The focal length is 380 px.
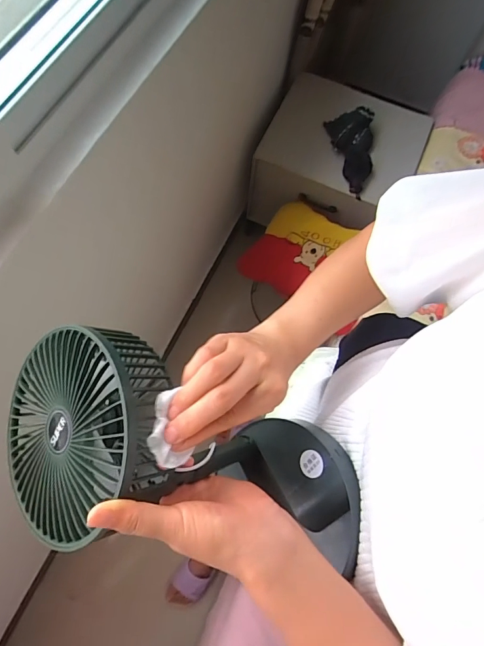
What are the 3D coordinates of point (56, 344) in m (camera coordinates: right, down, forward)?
(-0.151, 0.018, 0.309)

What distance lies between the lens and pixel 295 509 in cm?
36.9

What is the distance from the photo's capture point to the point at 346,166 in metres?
1.12

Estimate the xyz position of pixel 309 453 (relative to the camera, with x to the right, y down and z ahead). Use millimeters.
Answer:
(63, 122, 359)

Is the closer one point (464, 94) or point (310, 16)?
point (310, 16)

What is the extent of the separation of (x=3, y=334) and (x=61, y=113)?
35.18 inches

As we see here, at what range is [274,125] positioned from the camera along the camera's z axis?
4.005 ft

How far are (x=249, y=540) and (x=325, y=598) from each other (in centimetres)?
7.5

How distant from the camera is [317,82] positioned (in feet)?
4.16

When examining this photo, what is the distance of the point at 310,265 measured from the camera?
1102mm

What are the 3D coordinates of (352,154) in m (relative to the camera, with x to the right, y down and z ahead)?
(0.331, -0.505, 1.144)

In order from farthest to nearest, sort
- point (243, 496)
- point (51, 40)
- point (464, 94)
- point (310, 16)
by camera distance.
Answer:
1. point (464, 94)
2. point (310, 16)
3. point (51, 40)
4. point (243, 496)

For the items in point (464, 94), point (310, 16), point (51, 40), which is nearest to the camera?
point (51, 40)

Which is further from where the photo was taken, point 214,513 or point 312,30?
point 312,30

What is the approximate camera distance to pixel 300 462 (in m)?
0.36

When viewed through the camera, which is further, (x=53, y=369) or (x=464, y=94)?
(x=464, y=94)

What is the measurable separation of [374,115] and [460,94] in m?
0.33

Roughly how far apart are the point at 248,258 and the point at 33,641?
1264 millimetres

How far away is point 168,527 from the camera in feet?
0.82

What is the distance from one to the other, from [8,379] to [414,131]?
1.50 metres

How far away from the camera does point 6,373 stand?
118.7cm

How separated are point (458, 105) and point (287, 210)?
661 mm
